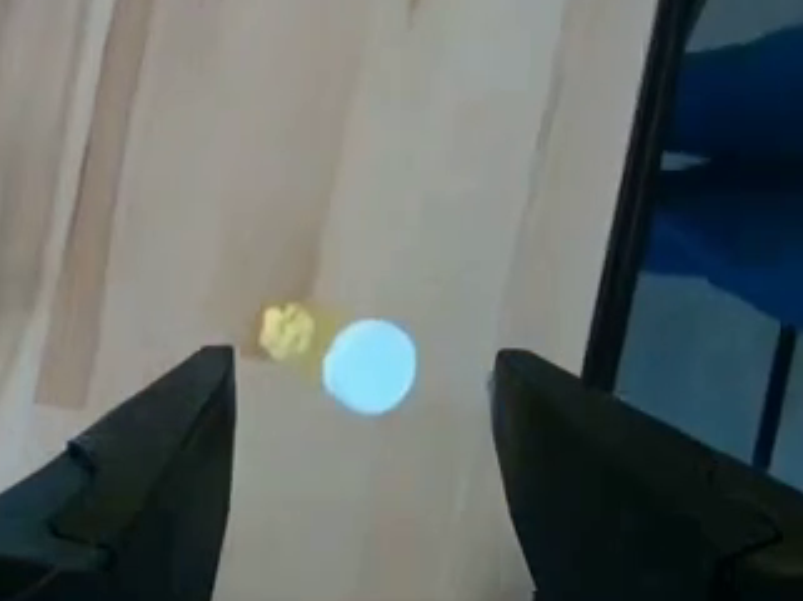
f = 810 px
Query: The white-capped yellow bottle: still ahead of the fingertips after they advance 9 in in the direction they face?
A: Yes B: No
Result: B
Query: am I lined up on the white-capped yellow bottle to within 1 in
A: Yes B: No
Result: B
